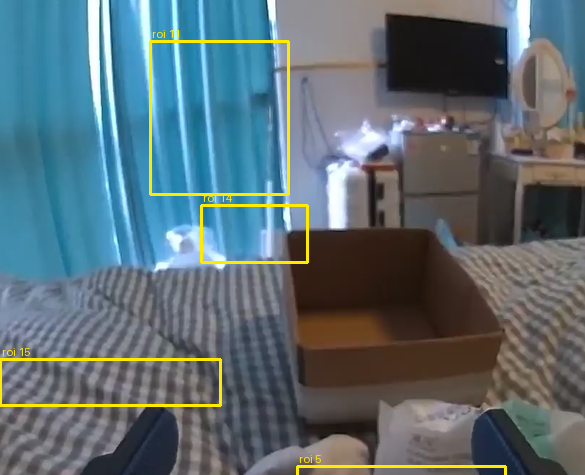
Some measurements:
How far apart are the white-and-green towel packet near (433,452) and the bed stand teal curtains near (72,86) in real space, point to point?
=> They're about 2018 mm apart.
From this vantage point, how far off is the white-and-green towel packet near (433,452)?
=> Roughly 240 mm.
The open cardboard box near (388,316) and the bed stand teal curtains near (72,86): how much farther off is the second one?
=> 1189 mm behind.
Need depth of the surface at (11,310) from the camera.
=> Its depth is about 582 mm.
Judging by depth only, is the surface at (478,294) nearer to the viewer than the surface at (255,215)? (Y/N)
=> Y
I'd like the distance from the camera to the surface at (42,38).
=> Somewhere near 1441 mm.
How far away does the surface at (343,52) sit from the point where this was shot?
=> I'd say 2173 mm.
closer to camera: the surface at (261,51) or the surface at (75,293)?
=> The surface at (75,293) is in front.
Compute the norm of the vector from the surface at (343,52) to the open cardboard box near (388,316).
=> 1950 mm
